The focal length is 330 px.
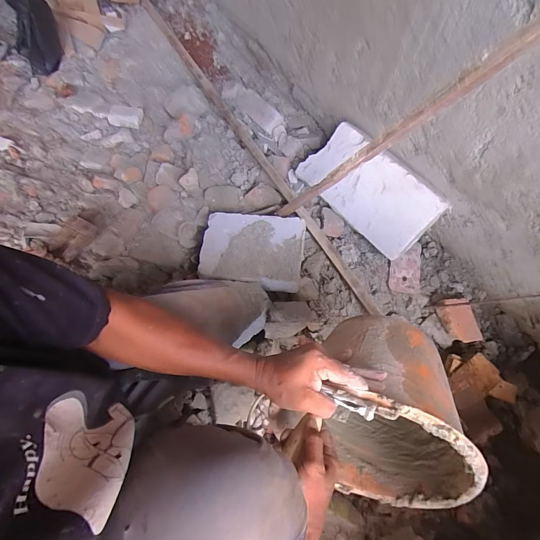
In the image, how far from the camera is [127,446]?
35.4 centimetres

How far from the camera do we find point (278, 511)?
11.09 inches

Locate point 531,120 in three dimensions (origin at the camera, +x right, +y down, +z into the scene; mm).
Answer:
(454, -260, 579)

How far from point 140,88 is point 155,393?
41.65 inches

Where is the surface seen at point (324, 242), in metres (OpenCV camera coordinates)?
(0.149, -0.077, 0.918)

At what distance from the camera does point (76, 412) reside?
1.116 ft

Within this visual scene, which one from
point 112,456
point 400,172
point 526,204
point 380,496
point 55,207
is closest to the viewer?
point 112,456

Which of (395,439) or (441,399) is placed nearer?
(441,399)

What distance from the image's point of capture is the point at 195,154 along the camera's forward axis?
3.482 feet

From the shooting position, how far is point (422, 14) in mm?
632

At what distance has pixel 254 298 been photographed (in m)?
0.807

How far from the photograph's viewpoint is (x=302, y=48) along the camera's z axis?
938mm

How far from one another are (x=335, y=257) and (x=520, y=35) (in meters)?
0.596

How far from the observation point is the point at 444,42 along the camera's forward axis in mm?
632

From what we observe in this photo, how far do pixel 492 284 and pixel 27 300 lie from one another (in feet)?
3.060

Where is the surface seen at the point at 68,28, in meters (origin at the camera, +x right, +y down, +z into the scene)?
(-0.692, -0.826, 1.140)

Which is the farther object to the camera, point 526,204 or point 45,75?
point 45,75

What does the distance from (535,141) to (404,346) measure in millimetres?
449

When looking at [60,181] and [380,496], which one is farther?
[60,181]

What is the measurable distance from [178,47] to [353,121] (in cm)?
66.4

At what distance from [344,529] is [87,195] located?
102.3 cm

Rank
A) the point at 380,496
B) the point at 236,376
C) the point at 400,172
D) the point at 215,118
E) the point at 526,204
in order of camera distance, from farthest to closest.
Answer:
the point at 215,118, the point at 400,172, the point at 526,204, the point at 380,496, the point at 236,376

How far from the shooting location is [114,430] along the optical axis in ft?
1.211
